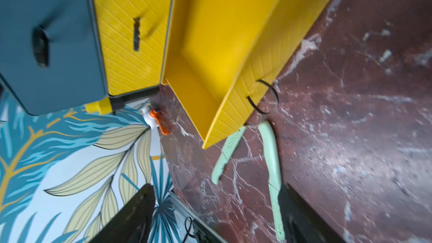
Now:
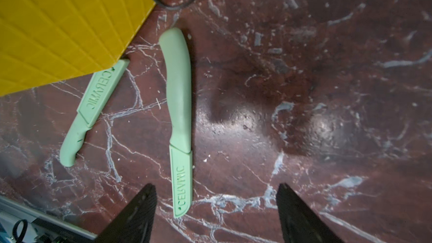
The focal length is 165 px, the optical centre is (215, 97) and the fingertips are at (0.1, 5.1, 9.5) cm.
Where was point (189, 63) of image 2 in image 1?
[274, 138]
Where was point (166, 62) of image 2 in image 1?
[262, 137]
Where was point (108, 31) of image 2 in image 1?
[237, 116]
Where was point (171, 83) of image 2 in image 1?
[265, 148]
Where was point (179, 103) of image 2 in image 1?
[272, 160]
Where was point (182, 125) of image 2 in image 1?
[275, 173]
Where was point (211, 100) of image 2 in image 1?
[290, 158]
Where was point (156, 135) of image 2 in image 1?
[260, 176]
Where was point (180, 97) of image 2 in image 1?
[272, 156]
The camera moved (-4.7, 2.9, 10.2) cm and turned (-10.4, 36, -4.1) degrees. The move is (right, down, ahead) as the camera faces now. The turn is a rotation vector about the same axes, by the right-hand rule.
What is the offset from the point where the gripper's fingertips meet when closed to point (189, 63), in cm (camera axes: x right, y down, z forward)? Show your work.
Same point in image 1: (274, 138)
Lens distortion: small, but non-square pixels can throw off triangulation
Depth ≈ 10.9 cm
Right of the camera = (x - centre x) × depth / focal length = (189 - 215) × 10.9 / 165 = -1.7 cm
Down from the camera = (y - centre y) × depth / focal length = (63 - 97) × 10.9 / 165 = -2.2 cm
Offset = (right, down, depth) - fingertips = (-1.7, -2.2, 10.9) - (0.1, 5.1, 9.5) = (-1.8, -7.3, 1.4) cm
If I closed now, would that point be between the fingertips? no
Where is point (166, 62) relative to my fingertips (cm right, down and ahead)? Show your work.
Same point in image 1: (262, 137)
Lens distortion: small, but non-square pixels can throw off triangulation
Depth ≈ 11.1 cm
Right of the camera ≈ -3.3 cm
Down from the camera ≈ -2.2 cm
Offset = (right, down, depth) - fingertips = (-3.3, -2.2, 11.1) - (0.1, 5.1, 9.5) = (-3.4, -7.3, 1.6) cm
If I closed now, would that point be between the fingertips? no
